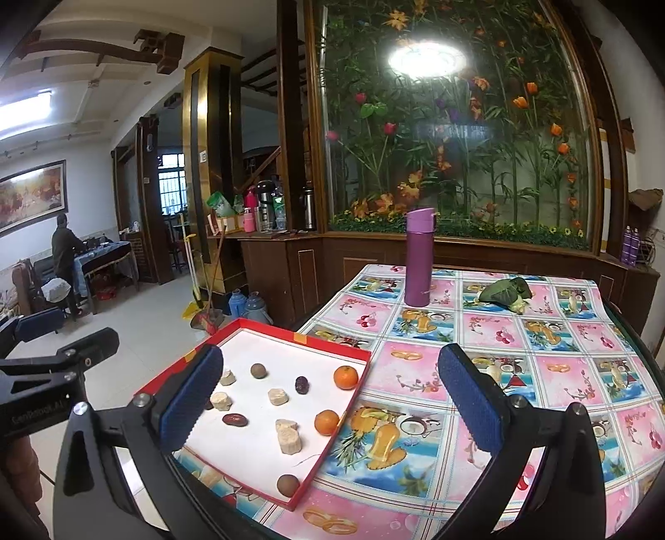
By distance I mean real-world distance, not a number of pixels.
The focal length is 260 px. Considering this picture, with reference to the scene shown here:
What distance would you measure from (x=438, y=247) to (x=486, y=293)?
0.85 metres

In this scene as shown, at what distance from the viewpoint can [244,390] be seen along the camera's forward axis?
32.1 centimetres

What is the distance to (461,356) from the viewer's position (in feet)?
0.29

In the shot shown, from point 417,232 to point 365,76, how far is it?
1341 mm

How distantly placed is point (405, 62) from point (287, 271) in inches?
61.27

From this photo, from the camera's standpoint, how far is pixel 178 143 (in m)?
4.11

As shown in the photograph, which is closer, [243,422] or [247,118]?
[243,422]

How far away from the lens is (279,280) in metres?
1.72

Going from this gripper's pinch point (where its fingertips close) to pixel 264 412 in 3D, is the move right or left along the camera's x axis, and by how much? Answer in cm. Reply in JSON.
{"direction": "left", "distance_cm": 8.4}

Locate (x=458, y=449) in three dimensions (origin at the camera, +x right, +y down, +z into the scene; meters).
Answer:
(0.147, 0.199, 0.213)

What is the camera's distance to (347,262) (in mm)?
1615

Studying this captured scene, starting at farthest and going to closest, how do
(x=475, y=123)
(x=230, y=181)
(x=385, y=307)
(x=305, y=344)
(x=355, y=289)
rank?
(x=230, y=181)
(x=475, y=123)
(x=355, y=289)
(x=385, y=307)
(x=305, y=344)

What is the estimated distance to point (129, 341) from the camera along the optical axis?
1.73 meters

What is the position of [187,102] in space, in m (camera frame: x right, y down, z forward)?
(-1.346, -1.632, 1.743)

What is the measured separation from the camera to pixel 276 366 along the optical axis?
0.38m

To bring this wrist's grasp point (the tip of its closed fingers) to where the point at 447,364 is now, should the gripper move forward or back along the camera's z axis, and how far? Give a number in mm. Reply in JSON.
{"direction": "back", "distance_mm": 34}

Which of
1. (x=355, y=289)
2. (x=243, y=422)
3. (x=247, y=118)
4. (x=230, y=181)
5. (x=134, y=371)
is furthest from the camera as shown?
(x=247, y=118)

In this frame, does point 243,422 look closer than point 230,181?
Yes

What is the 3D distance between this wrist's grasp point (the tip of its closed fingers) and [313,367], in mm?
271

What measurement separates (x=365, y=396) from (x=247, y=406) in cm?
16.0

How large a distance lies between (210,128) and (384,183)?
1548 millimetres

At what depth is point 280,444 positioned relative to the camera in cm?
22.5

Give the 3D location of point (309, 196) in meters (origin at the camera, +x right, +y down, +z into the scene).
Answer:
(-0.139, -0.528, 1.691)

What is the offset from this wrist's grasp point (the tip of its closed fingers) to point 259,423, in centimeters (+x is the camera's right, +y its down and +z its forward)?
(-8.8, 14.8, 13.9)

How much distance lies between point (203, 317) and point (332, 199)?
1.43 meters

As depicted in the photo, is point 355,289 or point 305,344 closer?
point 305,344

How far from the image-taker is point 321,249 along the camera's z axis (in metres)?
1.67
